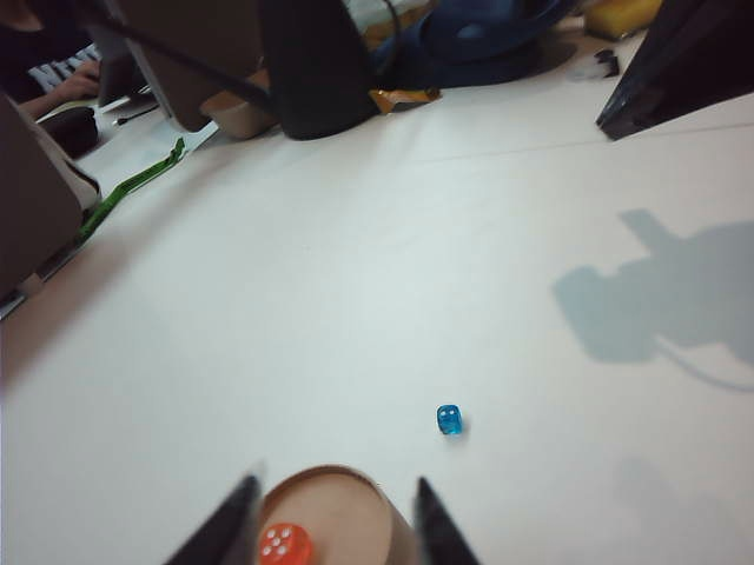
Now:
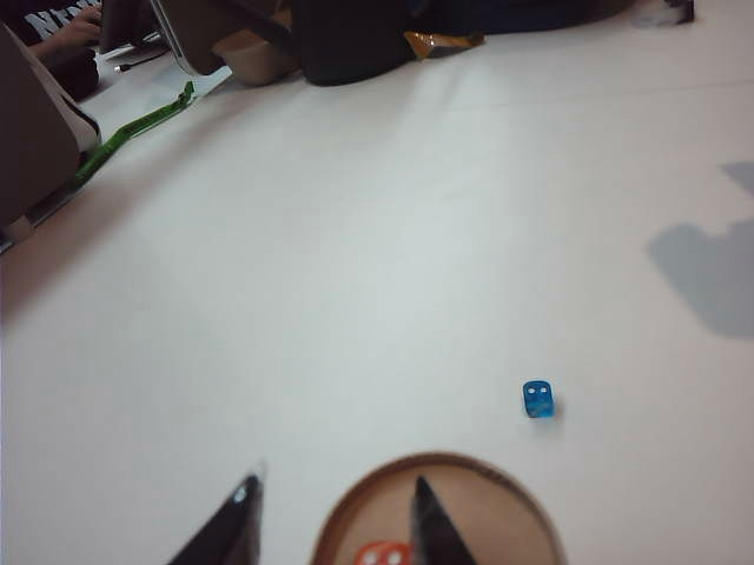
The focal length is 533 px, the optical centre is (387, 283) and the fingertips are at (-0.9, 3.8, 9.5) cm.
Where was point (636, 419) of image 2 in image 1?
[524, 434]
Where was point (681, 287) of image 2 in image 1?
[574, 322]
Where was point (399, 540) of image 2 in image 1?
[304, 534]
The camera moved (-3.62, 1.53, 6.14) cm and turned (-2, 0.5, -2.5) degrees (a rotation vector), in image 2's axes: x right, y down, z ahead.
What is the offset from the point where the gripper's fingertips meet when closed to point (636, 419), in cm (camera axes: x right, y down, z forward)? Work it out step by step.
In image 1: (524, 434)
Lens distortion: small
Without the rotation = (524, 434) rotated by (2, -0.5, 2.5) degrees = (512, 419)
Shift in x = 512 - 636 = -124 px
Pixels from centre = 512 - 387 = 125 px
Depth = (focal length * move right - pixels from centre * move ahead) / shift = (533 * (-3.62) - 125 * 6.14) / (-124) = (-1929.46 - 767.5) / (-124) = -2696.96 / (-124) = 21.7 cm
Right of the camera = (x - centre x) * depth / focal length = (636 - 387) * 21.7 / 533 = 10.1 cm
Down from the camera = (y - centre y) * depth / focal length = (419 - 283) * 21.7 / 533 = 5.5 cm
From the fingertips = (right, down, depth) - fingertips = (10.1, 5.5, 21.7) - (-0.9, 3.8, 9.5) = (11.0, 1.7, 12.2) cm
Is that point where the fingertips would close? no
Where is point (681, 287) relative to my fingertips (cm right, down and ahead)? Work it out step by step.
In image 1: (574, 322)
Lens distortion: small
Without the rotation = (574, 322) rotated by (2, -0.5, 2.5) degrees = (567, 311)
Shift in x = 567 - 681 = -114 px
Pixels from centre = 567 - 387 = 180 px
Depth = (focal length * move right - pixels from centre * move ahead) / shift = (533 * (-3.62) - 180 * 6.14) / (-114) = (-1929.46 - 1105.2) / (-114) = -3034.66 / (-114) = 26.6 cm
Right of the camera = (x - centre x) * depth / focal length = (681 - 387) * 26.6 / 533 = 14.7 cm
Down from the camera = (y - centre y) * depth / focal length = (287 - 283) * 26.6 / 533 = 0.2 cm
From the fingertips = (right, down, depth) - fingertips = (14.7, 0.2, 26.6) - (-0.9, 3.8, 9.5) = (15.6, -3.6, 17.1) cm
Is that point where the fingertips would close? no
